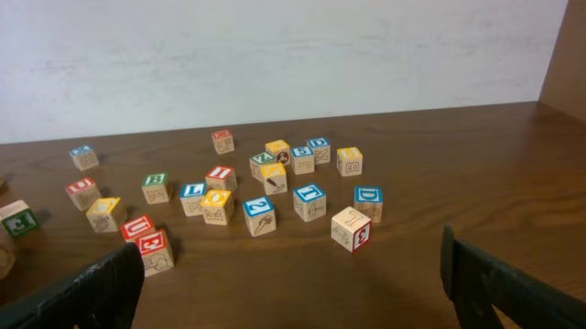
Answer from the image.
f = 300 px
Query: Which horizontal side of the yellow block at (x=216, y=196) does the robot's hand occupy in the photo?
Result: Right
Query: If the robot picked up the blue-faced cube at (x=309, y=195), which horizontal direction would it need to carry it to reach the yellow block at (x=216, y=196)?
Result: Left
